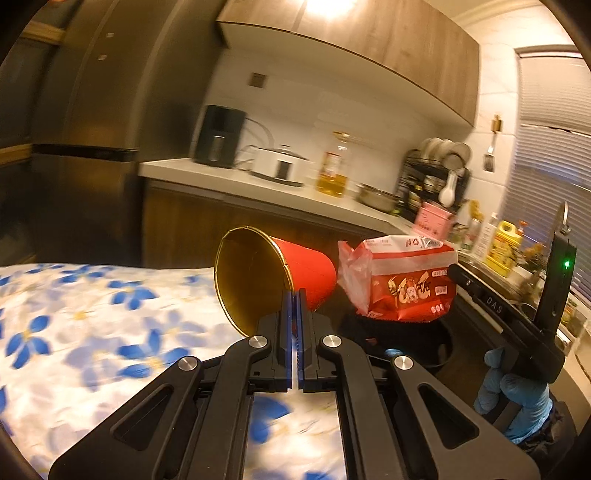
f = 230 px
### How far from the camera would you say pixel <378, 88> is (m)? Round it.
1.12 metres.

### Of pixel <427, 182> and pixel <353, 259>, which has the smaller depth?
Pixel <353, 259>.

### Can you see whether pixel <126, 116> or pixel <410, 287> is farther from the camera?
Pixel <126, 116>.

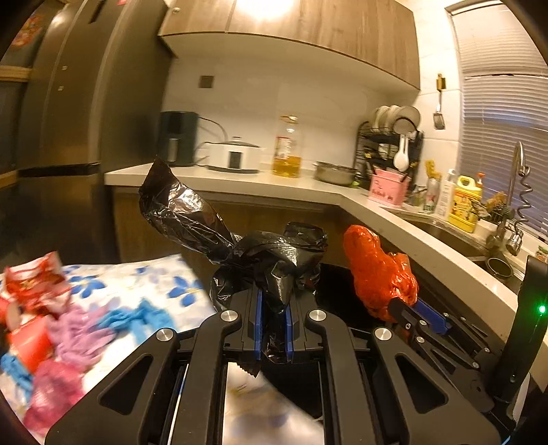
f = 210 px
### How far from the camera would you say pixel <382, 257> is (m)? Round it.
0.17 metres.

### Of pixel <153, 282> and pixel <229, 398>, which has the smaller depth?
Pixel <229, 398>.

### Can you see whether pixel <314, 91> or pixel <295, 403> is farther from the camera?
Pixel <314, 91>.

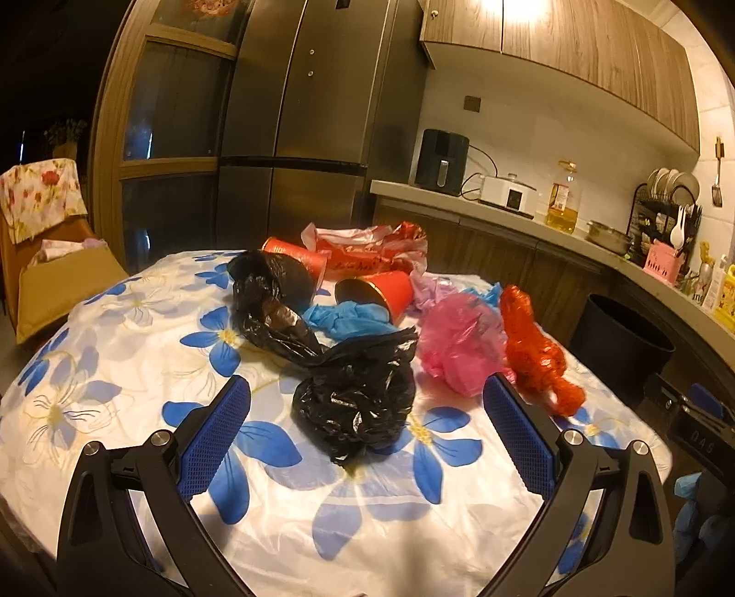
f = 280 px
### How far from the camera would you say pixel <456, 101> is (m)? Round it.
1.20 metres.

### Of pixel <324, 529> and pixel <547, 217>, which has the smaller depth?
Pixel <324, 529>.

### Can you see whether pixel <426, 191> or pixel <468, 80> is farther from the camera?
Pixel <468, 80>.

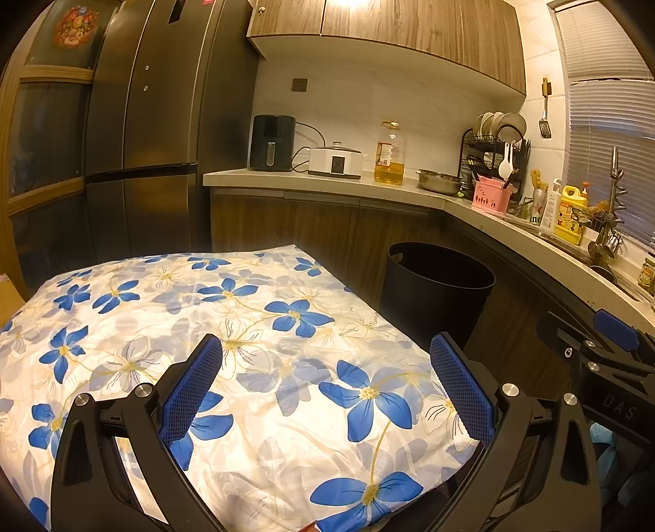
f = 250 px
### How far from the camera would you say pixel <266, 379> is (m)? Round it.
0.26 metres.

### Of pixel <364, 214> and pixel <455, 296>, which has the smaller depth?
Pixel <455, 296>.

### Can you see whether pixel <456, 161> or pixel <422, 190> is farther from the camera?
Pixel <456, 161>.

